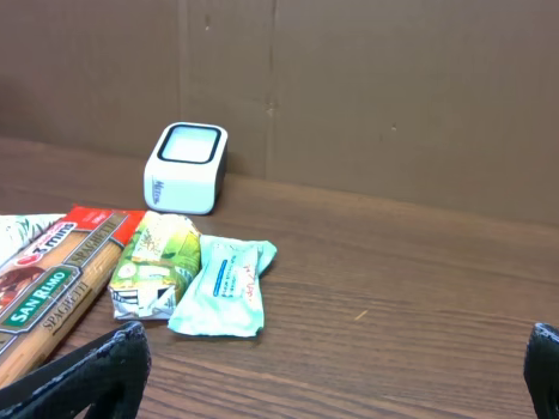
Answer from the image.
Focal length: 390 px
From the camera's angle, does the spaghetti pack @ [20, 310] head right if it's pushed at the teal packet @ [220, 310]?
yes
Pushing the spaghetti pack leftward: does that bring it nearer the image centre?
no
